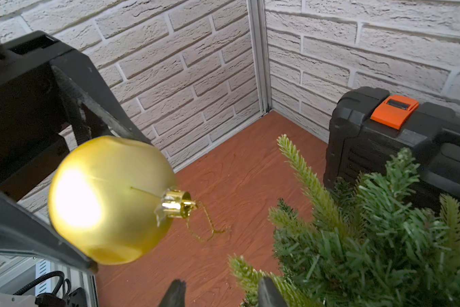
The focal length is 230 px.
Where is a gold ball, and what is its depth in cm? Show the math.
Position in the image: (112, 179)
Opposite edges: (50, 189), (158, 210)
Size in pixels = sqrt((158 - 50)**2 + (210 - 189)**2) = 110 px
True size ~ 4.2 cm
Depth = focal length * true size / size in pixels = 230 * 4.2 / 110 = 8.8 cm
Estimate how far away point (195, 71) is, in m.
0.68
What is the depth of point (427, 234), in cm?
13.9
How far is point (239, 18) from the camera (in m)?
0.68
